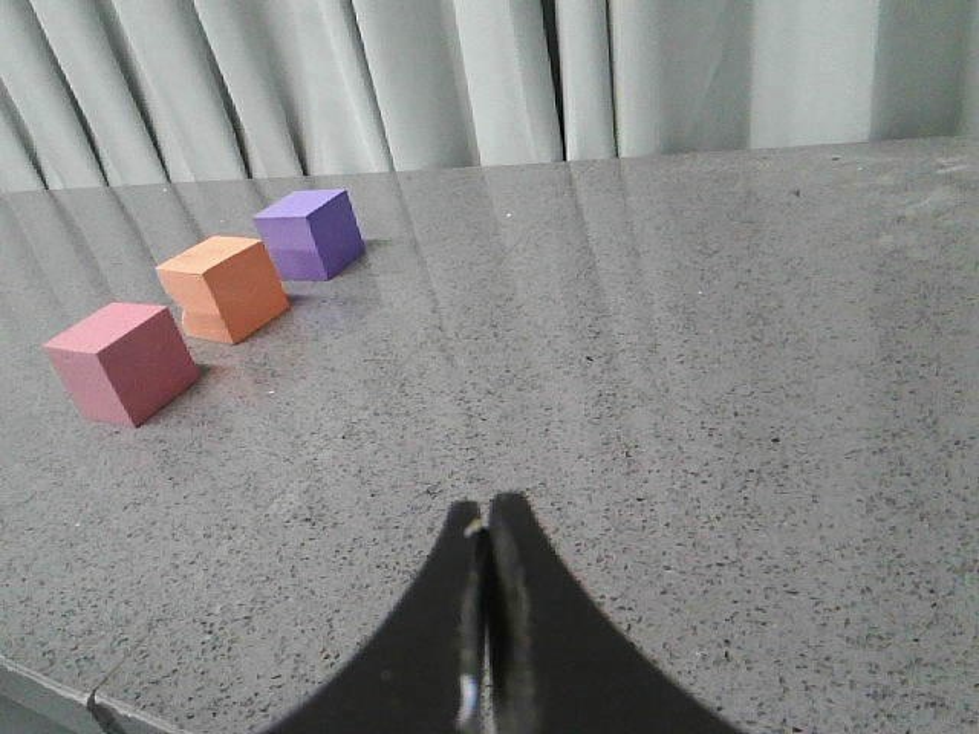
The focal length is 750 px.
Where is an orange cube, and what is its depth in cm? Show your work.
Pixel: (225, 286)
Edges: (203, 242), (247, 336)
Size in the image = √((247 - 203)² + (336 - 242)²) = 104 px
True size ≈ 8.2 cm
Depth = focal length × true size / size in the image = 750 × 8.2 / 104 = 59.1 cm
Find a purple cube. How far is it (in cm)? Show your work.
Pixel: (311, 234)
Edges: (293, 193), (334, 276)
Size in the image = √((334 - 293)² + (276 - 193)²) = 93 px
True size ≈ 8.5 cm
Depth = focal length × true size / size in the image = 750 × 8.5 / 93 = 68.5 cm
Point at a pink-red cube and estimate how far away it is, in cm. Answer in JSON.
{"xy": [124, 361], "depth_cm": 48.6}
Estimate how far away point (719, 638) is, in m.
0.277
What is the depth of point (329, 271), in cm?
64.6
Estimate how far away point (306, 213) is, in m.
0.620
